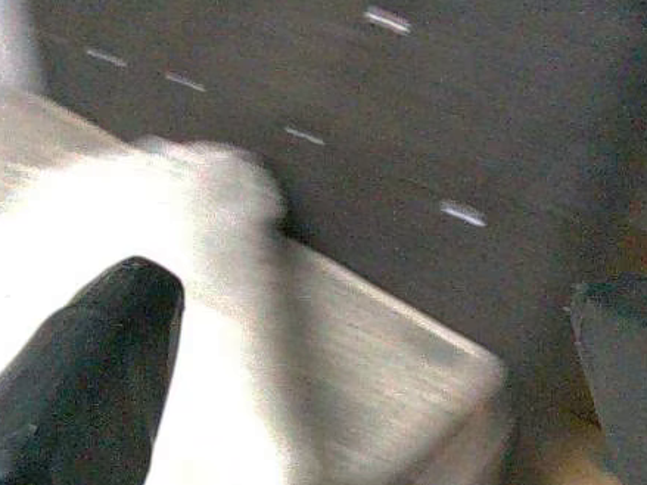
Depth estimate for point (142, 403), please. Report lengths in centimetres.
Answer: Depth: 8.1 cm.
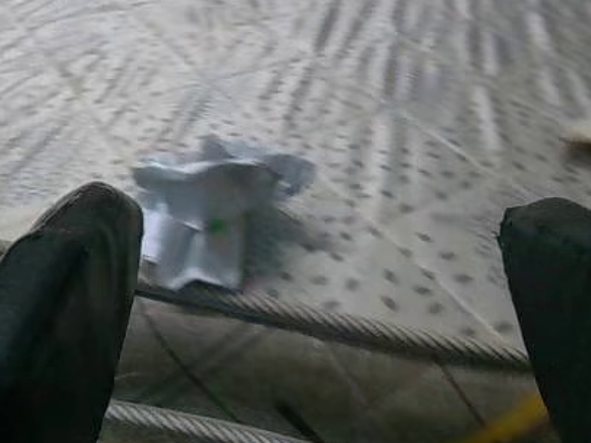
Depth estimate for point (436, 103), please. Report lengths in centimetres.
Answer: Depth: 44.9 cm.
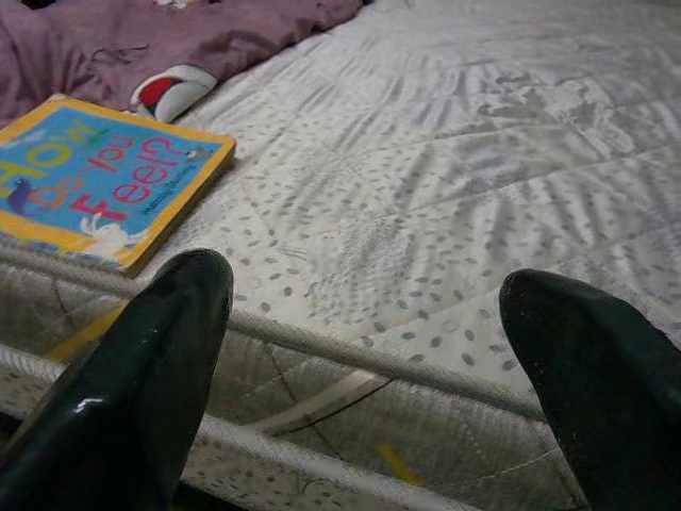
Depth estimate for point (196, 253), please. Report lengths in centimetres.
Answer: Depth: 9.6 cm.
